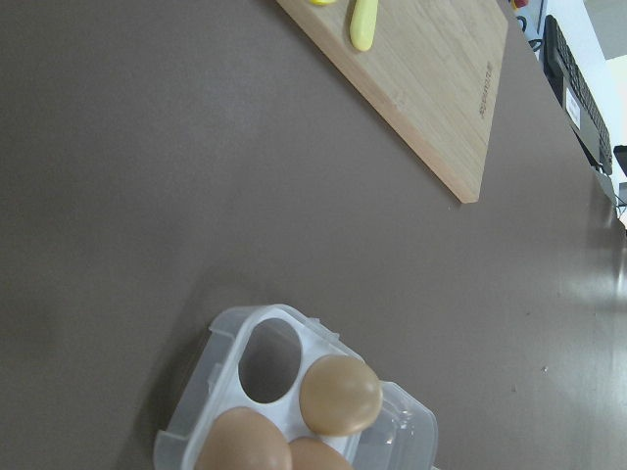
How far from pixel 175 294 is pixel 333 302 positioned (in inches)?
4.65

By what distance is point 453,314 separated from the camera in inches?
16.79

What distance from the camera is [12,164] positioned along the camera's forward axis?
0.186 meters

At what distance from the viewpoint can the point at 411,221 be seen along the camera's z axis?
389 millimetres

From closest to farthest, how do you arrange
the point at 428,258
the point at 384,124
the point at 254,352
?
1. the point at 254,352
2. the point at 384,124
3. the point at 428,258

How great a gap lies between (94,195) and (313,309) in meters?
0.152

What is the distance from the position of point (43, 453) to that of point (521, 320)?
0.500 meters

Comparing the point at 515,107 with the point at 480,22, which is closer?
the point at 480,22

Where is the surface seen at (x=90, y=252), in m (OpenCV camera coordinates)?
(-0.100, 0.006, 0.205)

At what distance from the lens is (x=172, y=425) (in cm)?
21.4

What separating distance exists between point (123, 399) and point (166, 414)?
2.3 centimetres

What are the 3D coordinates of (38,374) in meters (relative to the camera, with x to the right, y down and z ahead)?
(-0.113, 0.056, 0.187)

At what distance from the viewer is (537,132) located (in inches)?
24.29

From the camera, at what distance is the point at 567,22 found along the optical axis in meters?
1.090

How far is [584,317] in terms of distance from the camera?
0.713m

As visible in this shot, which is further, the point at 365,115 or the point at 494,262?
the point at 494,262

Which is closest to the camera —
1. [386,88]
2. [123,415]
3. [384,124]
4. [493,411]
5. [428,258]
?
[123,415]

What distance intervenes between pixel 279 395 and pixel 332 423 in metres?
0.046

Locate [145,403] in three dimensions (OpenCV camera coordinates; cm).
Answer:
(-8.0, 7.9, 21.6)

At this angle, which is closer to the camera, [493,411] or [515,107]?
[493,411]

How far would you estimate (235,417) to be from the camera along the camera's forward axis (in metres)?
0.205

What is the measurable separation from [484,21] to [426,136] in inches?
7.73

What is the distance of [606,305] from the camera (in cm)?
81.1
